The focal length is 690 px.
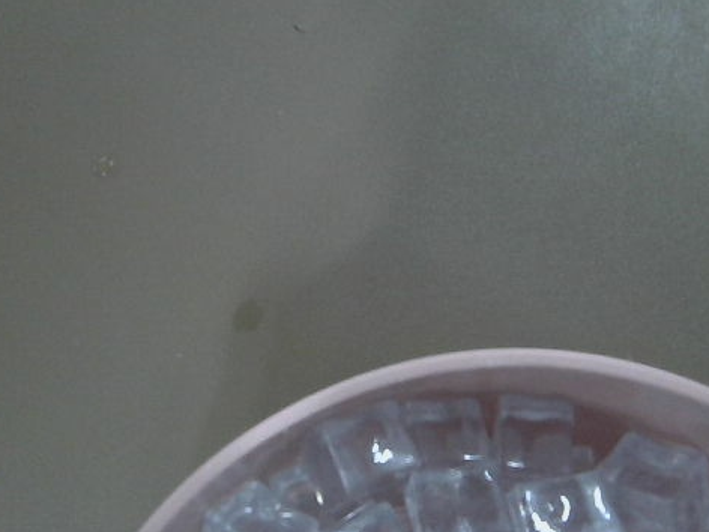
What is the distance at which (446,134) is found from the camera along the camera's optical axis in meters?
0.246

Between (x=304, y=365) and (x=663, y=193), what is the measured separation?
13.9cm

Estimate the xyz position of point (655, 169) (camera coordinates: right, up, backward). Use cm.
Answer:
(10.5, 3.4, -24.3)

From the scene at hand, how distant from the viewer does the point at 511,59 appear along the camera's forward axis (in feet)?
0.812

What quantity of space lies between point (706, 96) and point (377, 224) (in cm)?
12.4

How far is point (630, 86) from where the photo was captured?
24.6 centimetres

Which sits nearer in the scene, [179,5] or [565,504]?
[565,504]

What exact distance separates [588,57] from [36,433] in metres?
0.234

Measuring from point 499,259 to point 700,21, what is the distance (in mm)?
111

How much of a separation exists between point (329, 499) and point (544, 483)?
0.058 m

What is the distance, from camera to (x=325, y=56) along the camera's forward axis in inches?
9.82

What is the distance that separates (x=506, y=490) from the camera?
183 millimetres

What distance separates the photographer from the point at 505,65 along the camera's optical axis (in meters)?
0.248

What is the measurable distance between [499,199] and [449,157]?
0.023 metres

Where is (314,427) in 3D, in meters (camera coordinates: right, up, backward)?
(-0.010, -0.041, -0.176)

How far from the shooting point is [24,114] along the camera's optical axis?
0.821 ft

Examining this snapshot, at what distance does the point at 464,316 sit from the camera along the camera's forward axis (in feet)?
0.789

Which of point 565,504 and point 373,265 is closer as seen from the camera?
point 565,504

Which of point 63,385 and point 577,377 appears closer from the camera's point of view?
point 577,377

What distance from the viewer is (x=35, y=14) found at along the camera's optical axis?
25.3cm

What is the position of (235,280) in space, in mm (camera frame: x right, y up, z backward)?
(-42, -5, -244)
